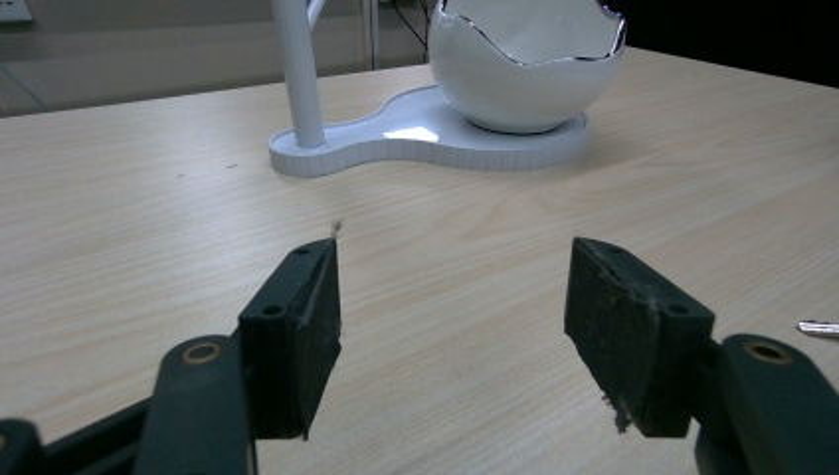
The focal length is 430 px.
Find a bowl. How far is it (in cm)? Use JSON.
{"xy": [501, 60], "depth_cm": 26.1}
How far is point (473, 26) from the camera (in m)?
0.262
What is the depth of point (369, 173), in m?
0.287
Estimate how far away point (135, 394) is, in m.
0.145
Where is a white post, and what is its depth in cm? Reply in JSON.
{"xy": [301, 119], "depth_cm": 28.3}
